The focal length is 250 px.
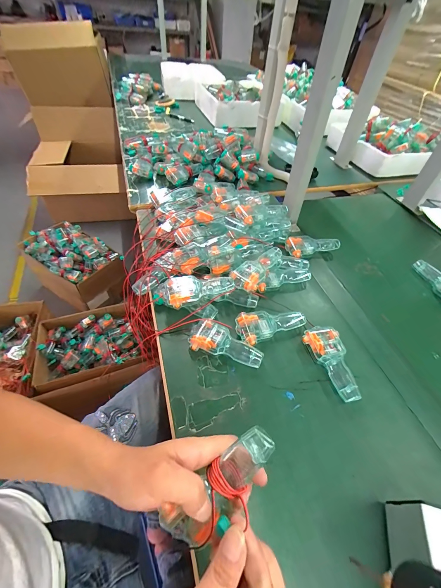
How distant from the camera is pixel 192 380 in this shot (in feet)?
1.288

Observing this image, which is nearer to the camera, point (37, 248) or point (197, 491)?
point (197, 491)

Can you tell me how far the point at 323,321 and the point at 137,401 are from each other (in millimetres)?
422

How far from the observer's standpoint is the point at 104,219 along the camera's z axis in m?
1.822

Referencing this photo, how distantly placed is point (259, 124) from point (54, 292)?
1401 mm

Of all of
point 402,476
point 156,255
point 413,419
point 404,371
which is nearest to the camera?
point 402,476

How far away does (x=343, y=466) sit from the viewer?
326mm

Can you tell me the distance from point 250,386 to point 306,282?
252 mm

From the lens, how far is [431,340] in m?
0.475

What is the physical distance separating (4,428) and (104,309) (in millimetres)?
780

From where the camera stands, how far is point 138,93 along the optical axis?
1199 millimetres

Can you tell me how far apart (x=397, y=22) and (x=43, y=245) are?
1502 millimetres

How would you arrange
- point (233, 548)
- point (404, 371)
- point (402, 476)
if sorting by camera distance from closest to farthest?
point (233, 548) → point (402, 476) → point (404, 371)

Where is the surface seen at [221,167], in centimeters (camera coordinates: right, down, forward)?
(0.2, -37.7, 75.3)

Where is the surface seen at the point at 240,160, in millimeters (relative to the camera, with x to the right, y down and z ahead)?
(62, -420, 792)

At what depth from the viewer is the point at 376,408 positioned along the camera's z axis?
0.379 meters

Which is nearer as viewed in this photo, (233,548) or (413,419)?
(233,548)

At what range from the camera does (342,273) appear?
1.856ft

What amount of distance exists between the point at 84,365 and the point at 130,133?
93.4cm

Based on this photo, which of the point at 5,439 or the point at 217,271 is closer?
the point at 5,439

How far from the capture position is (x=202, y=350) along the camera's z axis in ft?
1.387

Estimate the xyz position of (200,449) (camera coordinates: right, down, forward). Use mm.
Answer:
(-19, 145, 235)

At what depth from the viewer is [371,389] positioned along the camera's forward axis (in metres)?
0.397
